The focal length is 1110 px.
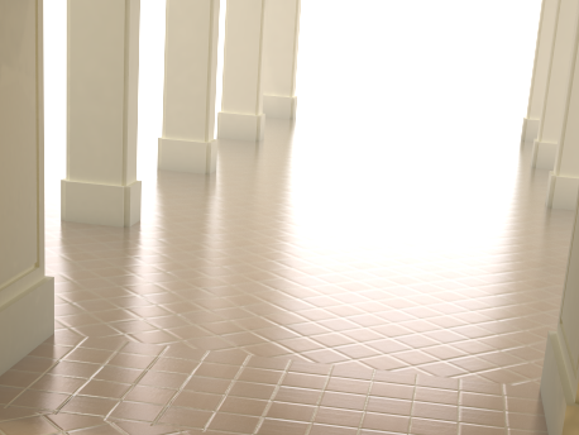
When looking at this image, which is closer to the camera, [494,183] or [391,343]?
[391,343]

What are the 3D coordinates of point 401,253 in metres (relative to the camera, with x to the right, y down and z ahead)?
(1.16, 0.38, 11.47)

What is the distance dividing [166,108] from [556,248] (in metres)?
5.88

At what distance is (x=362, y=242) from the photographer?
11870 millimetres

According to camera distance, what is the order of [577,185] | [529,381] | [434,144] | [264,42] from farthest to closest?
1. [434,144]
2. [264,42]
3. [577,185]
4. [529,381]

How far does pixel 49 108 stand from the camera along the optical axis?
2164 centimetres

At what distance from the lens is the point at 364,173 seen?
1654 centimetres

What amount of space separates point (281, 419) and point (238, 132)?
12.8 meters

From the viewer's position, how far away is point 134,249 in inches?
425

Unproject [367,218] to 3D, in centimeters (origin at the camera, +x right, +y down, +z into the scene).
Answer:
(92, 2, 1321)

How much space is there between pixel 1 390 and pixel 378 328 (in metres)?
3.14

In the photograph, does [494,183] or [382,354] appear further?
[494,183]

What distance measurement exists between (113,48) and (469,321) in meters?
4.73

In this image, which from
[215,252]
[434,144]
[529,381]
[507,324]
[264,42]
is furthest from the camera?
[434,144]

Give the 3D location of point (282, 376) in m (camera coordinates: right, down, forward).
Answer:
(-0.05, 1.08, 7.46)

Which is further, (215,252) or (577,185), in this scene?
(577,185)

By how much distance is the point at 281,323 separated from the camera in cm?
870

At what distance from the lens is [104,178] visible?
11.7 m

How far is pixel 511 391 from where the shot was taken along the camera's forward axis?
7.47 m

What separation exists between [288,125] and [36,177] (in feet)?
46.9

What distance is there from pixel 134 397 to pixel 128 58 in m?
5.38

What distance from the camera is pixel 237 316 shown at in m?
8.79

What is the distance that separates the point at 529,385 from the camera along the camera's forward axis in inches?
300
